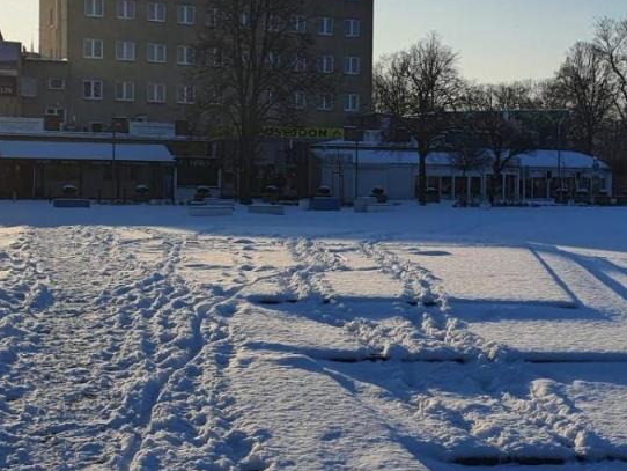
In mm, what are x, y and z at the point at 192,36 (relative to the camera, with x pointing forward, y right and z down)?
(61091, -8161, -13448)

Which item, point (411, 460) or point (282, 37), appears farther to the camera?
point (282, 37)

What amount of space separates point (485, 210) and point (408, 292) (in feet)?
103

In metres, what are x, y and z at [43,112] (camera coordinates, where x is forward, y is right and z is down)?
(57.82, -17.13, -7.81)

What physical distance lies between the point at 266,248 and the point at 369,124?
4425 centimetres

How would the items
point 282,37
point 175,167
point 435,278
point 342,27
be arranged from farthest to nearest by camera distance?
point 342,27 → point 175,167 → point 282,37 → point 435,278

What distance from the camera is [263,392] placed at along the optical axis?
7.70 m

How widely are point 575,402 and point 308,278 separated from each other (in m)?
7.14

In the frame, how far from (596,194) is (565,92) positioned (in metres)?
15.1

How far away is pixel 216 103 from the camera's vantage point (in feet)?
146

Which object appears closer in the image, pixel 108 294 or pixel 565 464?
pixel 565 464

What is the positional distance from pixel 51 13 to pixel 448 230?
46690mm

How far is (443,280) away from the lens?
1468 centimetres

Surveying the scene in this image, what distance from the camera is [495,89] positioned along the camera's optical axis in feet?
228

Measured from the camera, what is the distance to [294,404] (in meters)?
7.39

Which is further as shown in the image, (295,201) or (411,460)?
(295,201)

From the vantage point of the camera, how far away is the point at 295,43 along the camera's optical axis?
48.9 m

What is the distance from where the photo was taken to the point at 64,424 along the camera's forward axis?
676cm

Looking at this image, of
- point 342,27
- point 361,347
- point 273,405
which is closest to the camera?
point 273,405

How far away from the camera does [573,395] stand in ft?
26.6

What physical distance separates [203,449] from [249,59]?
3832 cm

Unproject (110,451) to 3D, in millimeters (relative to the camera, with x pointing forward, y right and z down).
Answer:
(6186, -1347, 1428)

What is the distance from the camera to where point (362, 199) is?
41919mm
